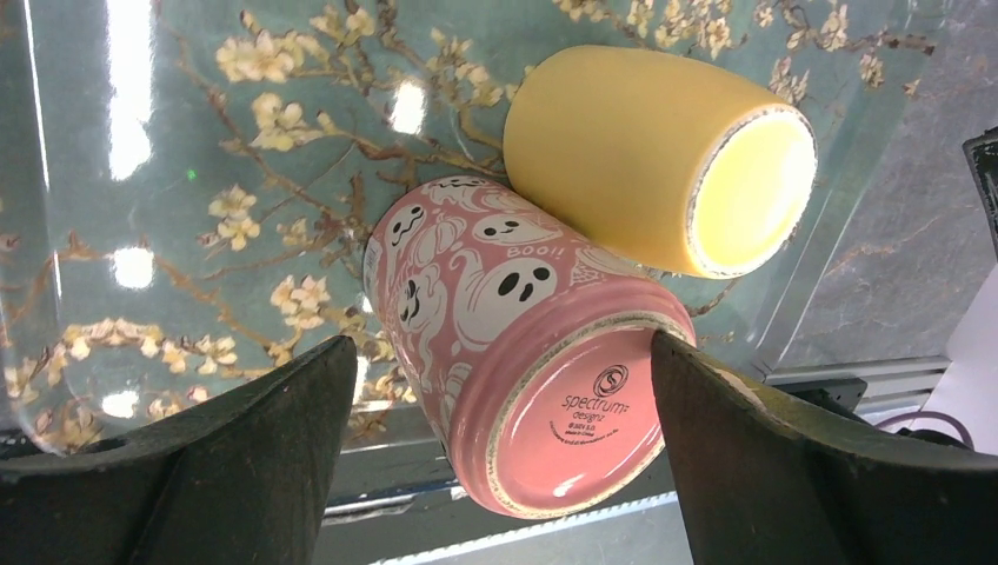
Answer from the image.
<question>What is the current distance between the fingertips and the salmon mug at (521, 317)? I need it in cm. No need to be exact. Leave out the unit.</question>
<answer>2</answer>
